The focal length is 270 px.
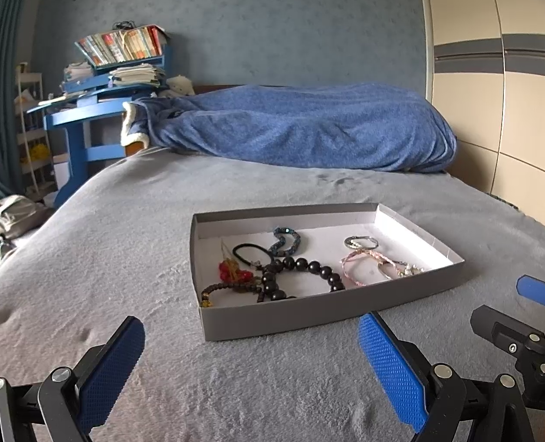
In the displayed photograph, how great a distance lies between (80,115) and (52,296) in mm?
1434

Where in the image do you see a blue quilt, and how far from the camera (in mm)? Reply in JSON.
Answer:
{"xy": [296, 130], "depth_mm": 966}

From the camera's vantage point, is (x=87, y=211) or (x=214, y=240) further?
(x=87, y=211)

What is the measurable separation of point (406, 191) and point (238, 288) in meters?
0.59

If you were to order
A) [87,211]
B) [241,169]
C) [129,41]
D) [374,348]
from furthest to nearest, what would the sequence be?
[129,41]
[241,169]
[87,211]
[374,348]

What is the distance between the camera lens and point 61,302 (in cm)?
19.6

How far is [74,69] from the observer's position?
3.904 feet

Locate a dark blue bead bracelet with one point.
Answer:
(287, 240)

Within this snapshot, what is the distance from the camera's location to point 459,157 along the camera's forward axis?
1477mm

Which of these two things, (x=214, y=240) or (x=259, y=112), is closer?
(x=214, y=240)

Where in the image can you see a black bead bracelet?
[298, 275]

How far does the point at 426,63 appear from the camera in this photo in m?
1.61

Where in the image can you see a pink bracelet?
(366, 262)

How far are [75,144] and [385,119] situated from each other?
1857 millimetres

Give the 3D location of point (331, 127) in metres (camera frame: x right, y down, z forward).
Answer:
(0.234, -0.369, 0.995)

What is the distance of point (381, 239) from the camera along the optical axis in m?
0.37

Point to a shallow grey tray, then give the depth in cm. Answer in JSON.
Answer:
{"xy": [313, 314], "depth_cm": 20.0}

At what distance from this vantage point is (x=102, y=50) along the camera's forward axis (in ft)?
3.89

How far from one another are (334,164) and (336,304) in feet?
2.73

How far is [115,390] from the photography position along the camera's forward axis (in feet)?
0.22

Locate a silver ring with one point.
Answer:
(360, 241)

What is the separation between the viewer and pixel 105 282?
238 mm

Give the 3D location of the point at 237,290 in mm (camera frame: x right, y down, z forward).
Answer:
(-34, 67, 251)
